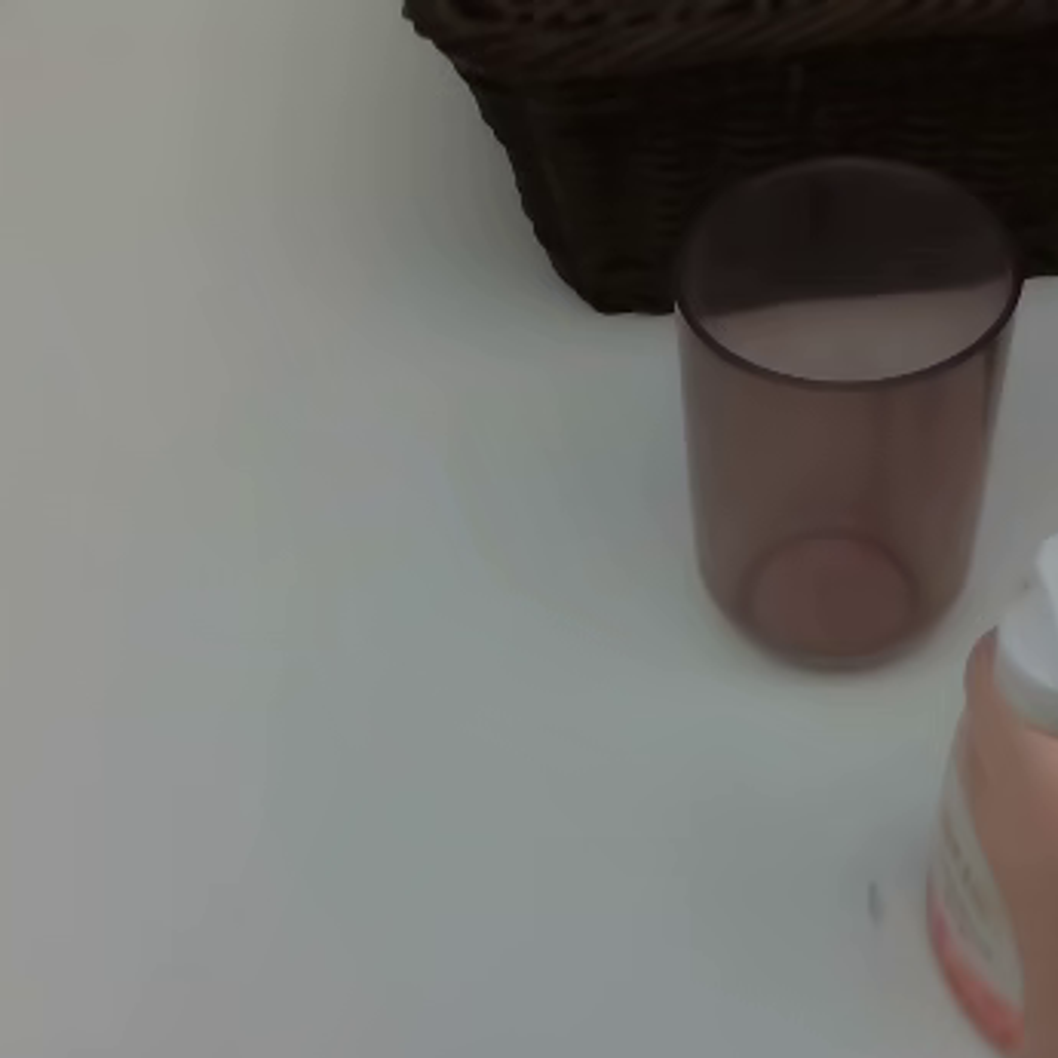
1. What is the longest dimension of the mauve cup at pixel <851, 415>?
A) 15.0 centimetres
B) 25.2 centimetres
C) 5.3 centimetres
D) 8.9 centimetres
D) 8.9 centimetres
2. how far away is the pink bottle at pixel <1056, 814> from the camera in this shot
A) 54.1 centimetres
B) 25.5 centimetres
B) 25.5 centimetres
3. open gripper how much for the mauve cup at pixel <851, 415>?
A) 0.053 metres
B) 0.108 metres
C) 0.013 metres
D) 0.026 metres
A) 0.053 metres
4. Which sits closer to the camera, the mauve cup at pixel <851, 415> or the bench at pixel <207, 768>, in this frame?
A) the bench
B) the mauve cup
B) the mauve cup
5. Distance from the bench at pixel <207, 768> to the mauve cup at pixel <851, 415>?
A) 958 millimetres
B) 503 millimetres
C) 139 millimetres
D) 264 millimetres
C) 139 millimetres
